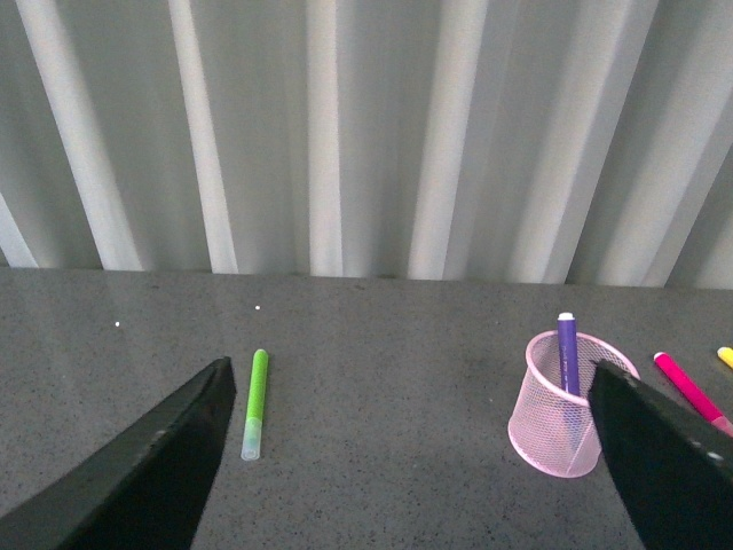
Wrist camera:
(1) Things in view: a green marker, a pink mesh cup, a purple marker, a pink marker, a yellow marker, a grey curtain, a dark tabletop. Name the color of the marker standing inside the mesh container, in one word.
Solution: Purple
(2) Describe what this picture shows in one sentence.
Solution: Several colorful markers lie on a dark speckled surface in front of a grey curtain, with one more standing in a pink mesh cup, and dark gripper fingers show at the lower left and right.
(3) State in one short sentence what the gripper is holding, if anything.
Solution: The gripper isn't holding anything.
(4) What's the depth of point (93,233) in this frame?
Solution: approximately 0.639 m
